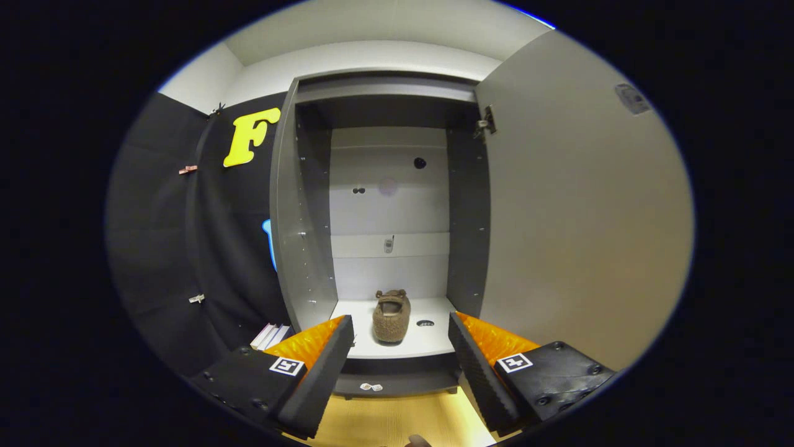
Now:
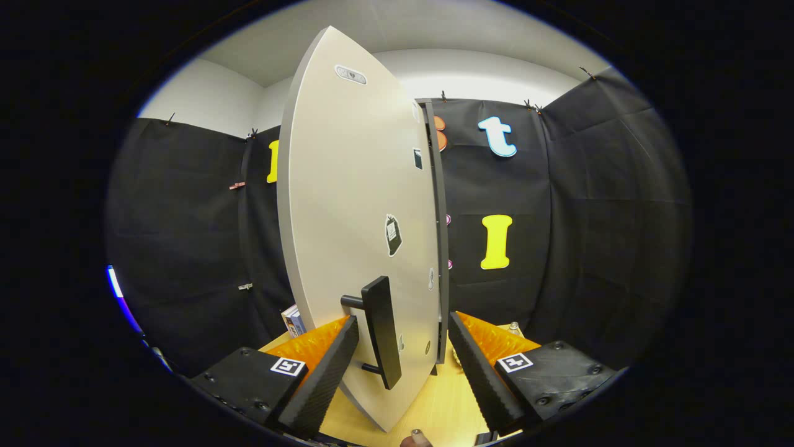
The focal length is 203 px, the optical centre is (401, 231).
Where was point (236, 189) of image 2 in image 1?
[186, 174]
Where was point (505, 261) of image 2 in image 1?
hidden
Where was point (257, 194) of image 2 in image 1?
[209, 181]
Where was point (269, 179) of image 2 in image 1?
[228, 162]
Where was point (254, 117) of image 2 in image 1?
[224, 92]
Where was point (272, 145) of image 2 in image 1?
[237, 122]
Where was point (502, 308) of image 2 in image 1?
hidden
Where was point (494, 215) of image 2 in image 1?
hidden
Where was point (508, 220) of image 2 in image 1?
hidden
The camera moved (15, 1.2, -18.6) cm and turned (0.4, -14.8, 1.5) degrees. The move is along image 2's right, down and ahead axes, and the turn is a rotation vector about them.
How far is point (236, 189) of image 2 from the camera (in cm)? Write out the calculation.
In image 1: (186, 174)
Lens distortion: too large to triangulate
Depth by eye: about 89.4 cm
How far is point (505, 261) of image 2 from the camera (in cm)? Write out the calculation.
In image 1: hidden, so can't triangulate
Depth by eye: about 92.2 cm
